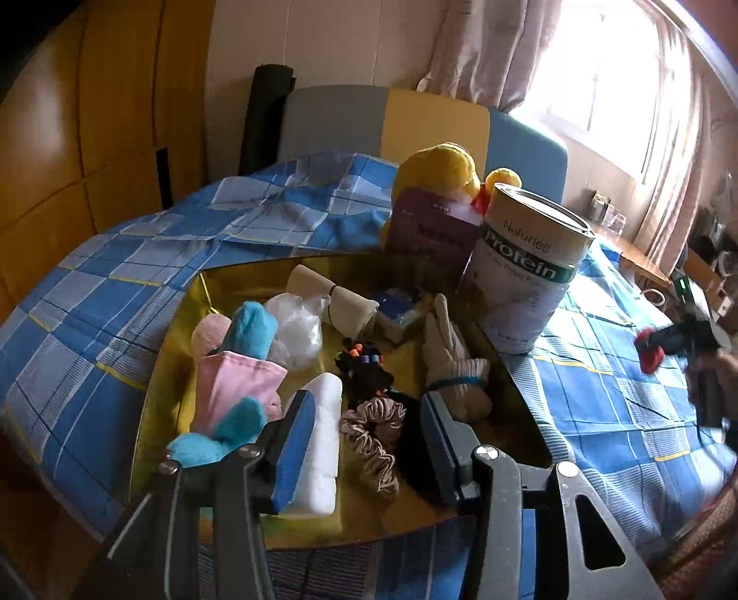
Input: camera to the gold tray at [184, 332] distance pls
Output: 23.9 centimetres
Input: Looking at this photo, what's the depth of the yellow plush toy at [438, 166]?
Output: 28.2 centimetres
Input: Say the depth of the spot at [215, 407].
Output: 14.7 centimetres
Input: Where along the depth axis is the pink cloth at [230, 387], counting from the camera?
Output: 15.3 centimetres
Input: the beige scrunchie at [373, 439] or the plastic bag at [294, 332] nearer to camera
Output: the beige scrunchie
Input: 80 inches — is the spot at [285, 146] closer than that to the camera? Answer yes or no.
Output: yes
